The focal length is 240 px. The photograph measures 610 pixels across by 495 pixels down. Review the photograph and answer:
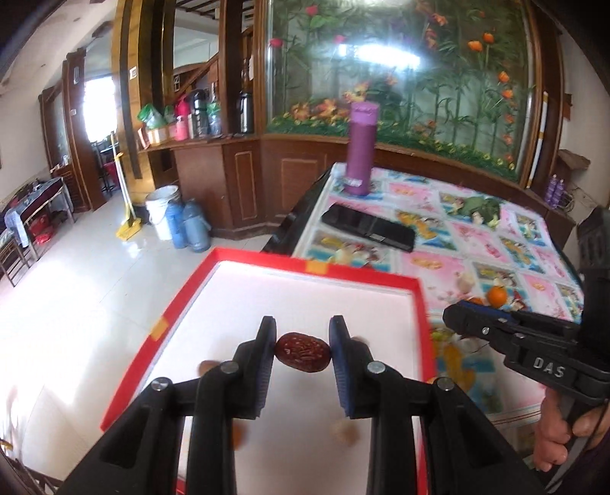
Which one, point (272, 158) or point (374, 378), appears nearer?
point (374, 378)

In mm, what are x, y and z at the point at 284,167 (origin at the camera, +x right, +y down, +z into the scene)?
(-110, -602, 1402)

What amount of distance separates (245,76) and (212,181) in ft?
2.607

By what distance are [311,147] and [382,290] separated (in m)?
1.225

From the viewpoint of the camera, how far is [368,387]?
0.070 m

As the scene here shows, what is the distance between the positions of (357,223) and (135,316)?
136.2cm

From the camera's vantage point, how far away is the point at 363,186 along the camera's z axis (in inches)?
20.24

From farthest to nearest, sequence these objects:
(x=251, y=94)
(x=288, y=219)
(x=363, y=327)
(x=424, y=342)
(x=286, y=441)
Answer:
(x=251, y=94) > (x=288, y=219) > (x=363, y=327) > (x=424, y=342) > (x=286, y=441)

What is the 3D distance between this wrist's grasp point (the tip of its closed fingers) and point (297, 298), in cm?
13.5

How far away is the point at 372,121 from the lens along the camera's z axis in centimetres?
41.4

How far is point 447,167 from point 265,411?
1.445 m

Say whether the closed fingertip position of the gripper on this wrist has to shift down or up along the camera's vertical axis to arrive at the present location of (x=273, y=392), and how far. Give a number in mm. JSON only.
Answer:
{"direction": "down", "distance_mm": 77}

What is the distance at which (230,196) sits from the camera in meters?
1.464

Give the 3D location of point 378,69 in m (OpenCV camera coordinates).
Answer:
(0.436, -1.098, 0.936)

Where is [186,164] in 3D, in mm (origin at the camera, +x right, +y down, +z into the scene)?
(-790, -674, 1368)

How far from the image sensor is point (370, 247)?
0.372 meters

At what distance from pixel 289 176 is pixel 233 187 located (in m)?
0.370

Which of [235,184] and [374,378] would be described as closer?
[374,378]

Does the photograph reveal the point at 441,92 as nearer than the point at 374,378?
No

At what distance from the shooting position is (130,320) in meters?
1.088

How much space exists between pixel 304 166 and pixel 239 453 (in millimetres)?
1436

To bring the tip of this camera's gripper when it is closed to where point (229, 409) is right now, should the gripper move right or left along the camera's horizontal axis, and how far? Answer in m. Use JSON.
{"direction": "left", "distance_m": 0.022}

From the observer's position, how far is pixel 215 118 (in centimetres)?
131.9

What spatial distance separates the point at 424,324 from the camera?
209mm

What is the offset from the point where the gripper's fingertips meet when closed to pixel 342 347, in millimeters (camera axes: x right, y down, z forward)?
(17, 0, -40)

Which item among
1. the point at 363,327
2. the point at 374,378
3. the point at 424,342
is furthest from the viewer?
the point at 363,327

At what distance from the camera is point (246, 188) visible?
4.878 ft
